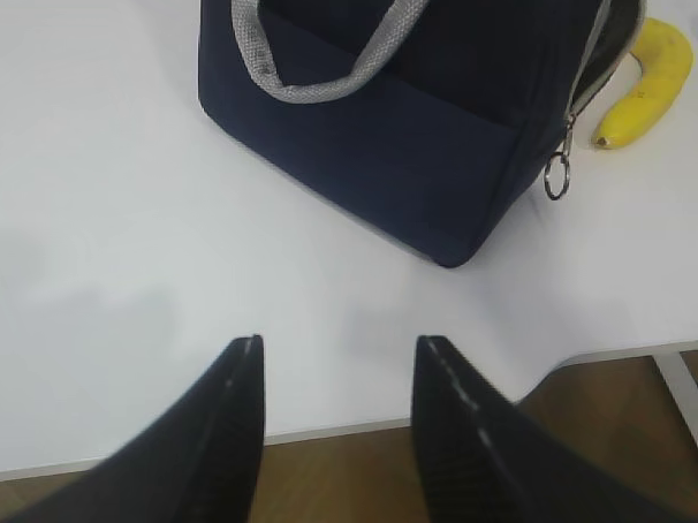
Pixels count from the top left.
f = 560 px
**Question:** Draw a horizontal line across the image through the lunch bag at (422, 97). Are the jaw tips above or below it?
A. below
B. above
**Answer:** A

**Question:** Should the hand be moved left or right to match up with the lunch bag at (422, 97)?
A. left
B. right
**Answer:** B

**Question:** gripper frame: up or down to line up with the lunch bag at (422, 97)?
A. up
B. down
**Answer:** A

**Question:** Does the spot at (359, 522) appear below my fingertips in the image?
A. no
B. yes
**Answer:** B

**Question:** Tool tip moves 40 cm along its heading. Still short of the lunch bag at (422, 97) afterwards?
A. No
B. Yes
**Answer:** A

